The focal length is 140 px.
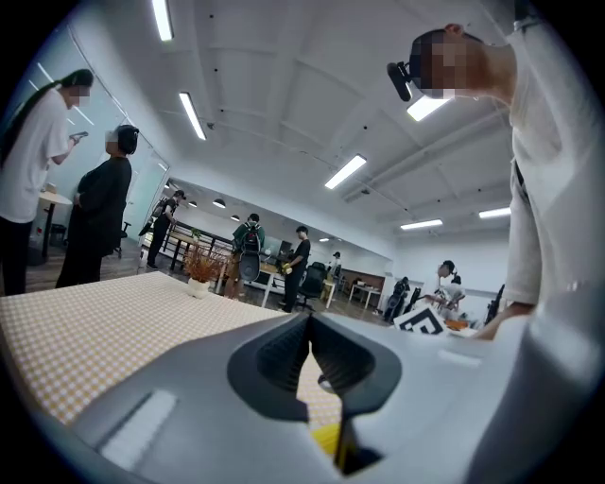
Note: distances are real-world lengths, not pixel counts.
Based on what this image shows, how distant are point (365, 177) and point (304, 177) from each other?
1.731 metres

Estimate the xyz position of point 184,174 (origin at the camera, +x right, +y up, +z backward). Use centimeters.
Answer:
(-328.9, 181.8, -299.2)

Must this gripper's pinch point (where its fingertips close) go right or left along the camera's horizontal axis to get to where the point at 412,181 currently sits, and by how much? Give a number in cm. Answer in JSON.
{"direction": "right", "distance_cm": 242.6}

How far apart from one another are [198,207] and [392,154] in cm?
686.4

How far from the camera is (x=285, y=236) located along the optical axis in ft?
18.522

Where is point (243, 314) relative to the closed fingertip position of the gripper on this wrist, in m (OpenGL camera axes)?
(-0.295, -0.286, -0.476)

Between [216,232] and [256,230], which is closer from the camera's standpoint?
[256,230]

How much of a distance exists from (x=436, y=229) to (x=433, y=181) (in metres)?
1.916

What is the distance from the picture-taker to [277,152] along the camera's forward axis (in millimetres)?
3414

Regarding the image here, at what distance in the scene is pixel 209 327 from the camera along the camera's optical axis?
1.261ft

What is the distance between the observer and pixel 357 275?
548.4cm

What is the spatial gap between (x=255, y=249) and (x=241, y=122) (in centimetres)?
309.0

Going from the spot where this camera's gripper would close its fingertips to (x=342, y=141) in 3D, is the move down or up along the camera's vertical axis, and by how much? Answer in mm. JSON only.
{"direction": "up", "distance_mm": 2091}

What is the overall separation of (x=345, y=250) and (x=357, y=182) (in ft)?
8.613

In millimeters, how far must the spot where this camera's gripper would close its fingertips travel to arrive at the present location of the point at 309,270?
3233

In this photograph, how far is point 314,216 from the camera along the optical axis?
406.3cm

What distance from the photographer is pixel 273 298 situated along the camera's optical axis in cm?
315.8

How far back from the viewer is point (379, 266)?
5329mm

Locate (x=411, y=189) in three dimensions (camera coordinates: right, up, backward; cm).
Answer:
(256.6, 124.8, -288.0)

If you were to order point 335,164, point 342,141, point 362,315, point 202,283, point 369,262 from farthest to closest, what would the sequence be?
point 369,262
point 362,315
point 335,164
point 342,141
point 202,283

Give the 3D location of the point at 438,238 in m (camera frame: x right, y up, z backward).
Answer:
(4.222, 0.072, -3.582)

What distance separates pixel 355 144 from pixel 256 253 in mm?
2797

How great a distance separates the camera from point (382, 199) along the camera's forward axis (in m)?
3.748

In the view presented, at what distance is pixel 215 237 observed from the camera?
11.088 ft

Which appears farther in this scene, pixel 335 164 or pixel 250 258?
pixel 335 164

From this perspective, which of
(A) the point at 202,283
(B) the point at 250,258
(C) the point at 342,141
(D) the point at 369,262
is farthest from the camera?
(D) the point at 369,262

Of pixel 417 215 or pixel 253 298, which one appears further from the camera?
pixel 417 215
